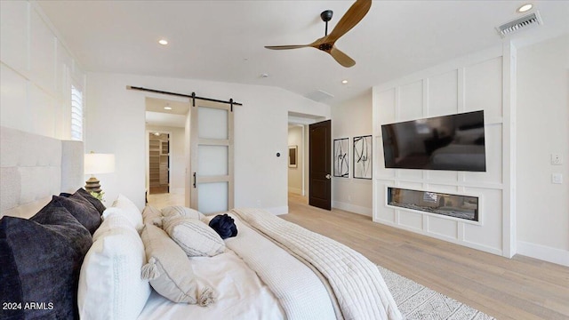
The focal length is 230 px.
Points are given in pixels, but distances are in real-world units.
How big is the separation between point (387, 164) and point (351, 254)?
325cm

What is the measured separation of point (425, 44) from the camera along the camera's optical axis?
3.15 metres

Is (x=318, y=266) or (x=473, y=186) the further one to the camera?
(x=473, y=186)

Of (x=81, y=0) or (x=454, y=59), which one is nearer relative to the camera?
(x=81, y=0)

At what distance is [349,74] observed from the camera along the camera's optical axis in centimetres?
421

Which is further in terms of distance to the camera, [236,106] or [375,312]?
[236,106]

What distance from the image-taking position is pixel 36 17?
85.7 inches

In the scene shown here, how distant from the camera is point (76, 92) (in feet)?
11.0

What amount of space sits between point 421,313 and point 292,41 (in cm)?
326

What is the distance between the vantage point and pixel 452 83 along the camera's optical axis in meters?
3.59

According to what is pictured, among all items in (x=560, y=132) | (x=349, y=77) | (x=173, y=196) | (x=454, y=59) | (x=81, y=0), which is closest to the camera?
(x=81, y=0)

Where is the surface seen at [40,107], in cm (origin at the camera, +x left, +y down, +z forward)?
(227, -49, 216)

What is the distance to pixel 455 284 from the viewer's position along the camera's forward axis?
7.74ft

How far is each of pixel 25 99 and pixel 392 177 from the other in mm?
4913

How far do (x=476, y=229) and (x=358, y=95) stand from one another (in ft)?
11.1

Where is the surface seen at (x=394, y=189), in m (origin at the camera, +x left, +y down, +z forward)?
(-2.09, 0.57, 4.42)

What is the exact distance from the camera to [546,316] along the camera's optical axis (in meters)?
1.92

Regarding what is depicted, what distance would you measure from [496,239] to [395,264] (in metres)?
1.58

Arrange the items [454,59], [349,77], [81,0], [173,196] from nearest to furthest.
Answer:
[81,0] < [454,59] < [349,77] < [173,196]

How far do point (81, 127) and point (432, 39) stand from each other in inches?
203

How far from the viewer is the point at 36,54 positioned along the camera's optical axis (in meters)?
2.12

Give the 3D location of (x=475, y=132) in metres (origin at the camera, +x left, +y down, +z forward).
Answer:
(-2.66, -0.38, 3.25)

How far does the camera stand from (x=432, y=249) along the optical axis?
3281mm
